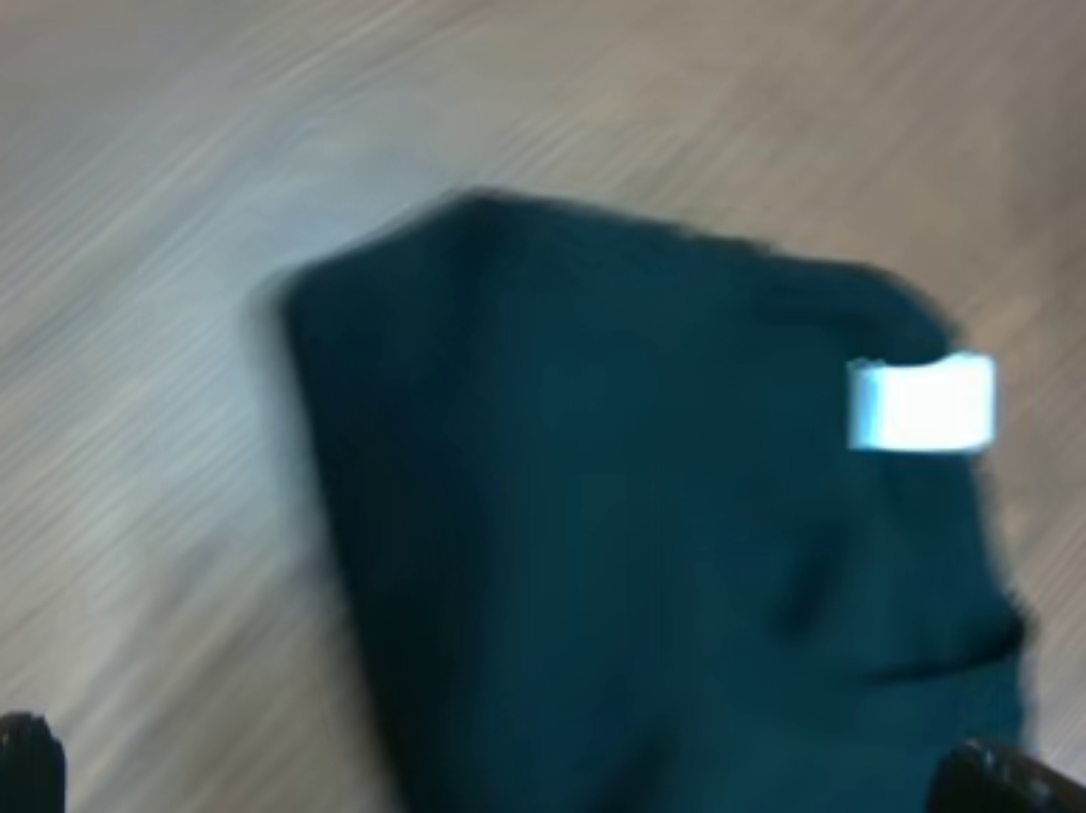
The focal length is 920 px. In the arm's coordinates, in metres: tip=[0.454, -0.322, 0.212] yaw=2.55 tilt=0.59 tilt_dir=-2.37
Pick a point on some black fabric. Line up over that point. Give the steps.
Black fabric: pixel (689, 633)
Where the gripper would land: (413, 622)
Gap right in the image ≈ 0.094 m
Gap up in the image ≈ -0.004 m
Image right, in the arm's axes = (cos(yaw), sin(yaw)) = (cos(2.55), sin(2.55)) = (-0.830, 0.558)
Image up, in the arm's axes = (-sin(yaw), cos(yaw)) = (-0.558, -0.830)
Move = gap right × image right + gap up × image up = 0.094 × (-0.830, 0.558) + (-0.004) × (-0.558, -0.830) = (-0.076, 0.056) m
New position = tip + move = (0.454, -0.322) + (-0.076, 0.056) = (0.378, -0.266) m
Length of the move = √((-0.076)² + 0.056²) = 0.094 m
Lined up before moving (within 0.02 m)? 0.094 ≥ 0.02, so no
